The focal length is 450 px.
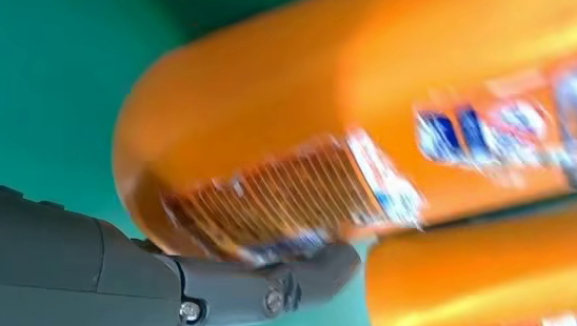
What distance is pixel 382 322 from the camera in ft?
0.801

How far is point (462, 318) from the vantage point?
0.747ft

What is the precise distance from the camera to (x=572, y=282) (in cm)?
21.1

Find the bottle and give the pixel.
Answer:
(425, 102)

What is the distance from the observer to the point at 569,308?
0.213 metres

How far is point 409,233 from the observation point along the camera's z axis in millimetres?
265

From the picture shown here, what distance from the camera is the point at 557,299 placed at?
21.3 centimetres

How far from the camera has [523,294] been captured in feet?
0.715
